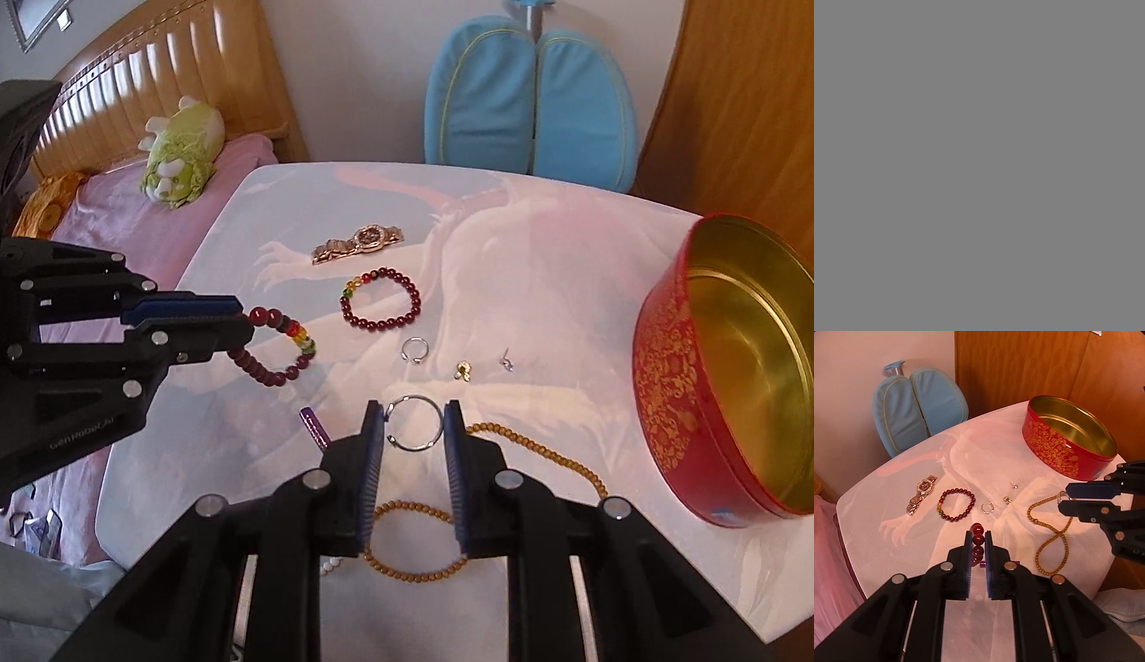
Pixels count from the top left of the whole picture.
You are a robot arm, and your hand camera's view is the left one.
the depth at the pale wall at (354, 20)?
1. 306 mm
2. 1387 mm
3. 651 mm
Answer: 3.
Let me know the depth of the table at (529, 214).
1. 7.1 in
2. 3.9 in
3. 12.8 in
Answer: 3.
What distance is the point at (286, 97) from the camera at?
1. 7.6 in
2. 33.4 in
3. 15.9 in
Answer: 2.
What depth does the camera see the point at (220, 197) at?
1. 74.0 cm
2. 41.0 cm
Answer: 1.
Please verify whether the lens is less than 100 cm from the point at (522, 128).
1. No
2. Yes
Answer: 2.
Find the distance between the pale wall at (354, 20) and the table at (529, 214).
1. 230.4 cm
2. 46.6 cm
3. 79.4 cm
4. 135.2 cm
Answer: 3.
